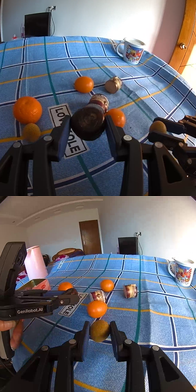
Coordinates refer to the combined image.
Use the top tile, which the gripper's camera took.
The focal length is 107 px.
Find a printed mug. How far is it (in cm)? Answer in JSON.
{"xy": [133, 53], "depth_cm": 37.9}
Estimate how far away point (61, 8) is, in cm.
117.1
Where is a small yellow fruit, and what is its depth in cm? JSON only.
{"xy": [31, 131], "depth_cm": 12.0}
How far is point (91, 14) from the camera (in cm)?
104.2
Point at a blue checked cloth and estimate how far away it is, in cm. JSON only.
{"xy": [56, 62], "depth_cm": 31.3}
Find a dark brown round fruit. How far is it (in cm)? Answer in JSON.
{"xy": [89, 124], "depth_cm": 10.7}
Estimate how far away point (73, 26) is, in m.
1.256
